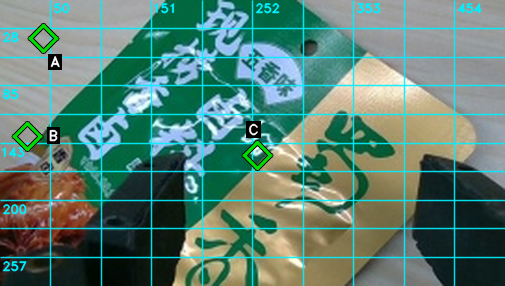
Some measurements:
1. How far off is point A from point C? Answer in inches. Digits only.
6.4
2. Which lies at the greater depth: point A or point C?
point A
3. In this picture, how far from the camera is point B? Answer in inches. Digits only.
8.7
